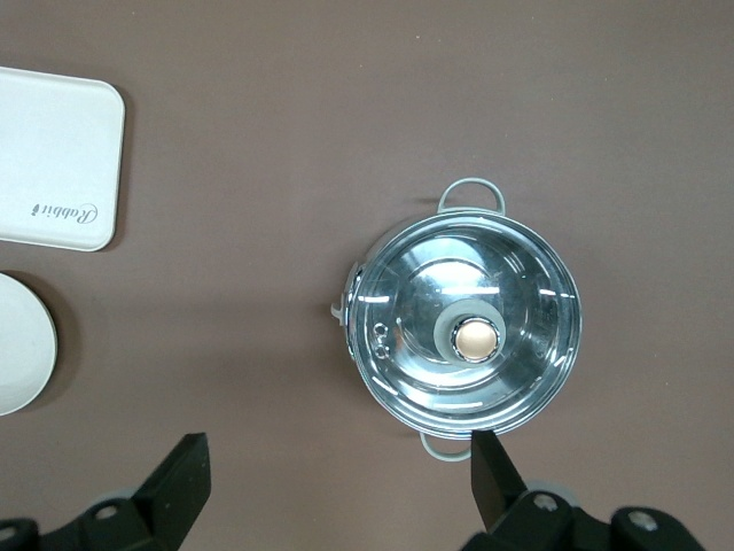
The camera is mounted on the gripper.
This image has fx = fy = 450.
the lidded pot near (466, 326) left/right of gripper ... right
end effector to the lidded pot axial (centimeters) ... 23.7
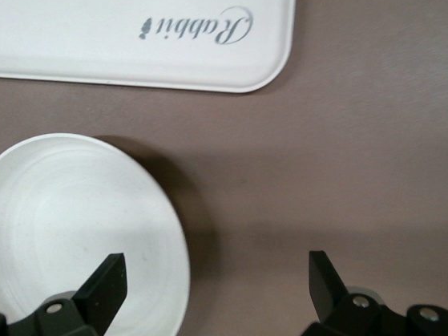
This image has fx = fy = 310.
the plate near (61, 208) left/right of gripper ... left
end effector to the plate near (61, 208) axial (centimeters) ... 9.4
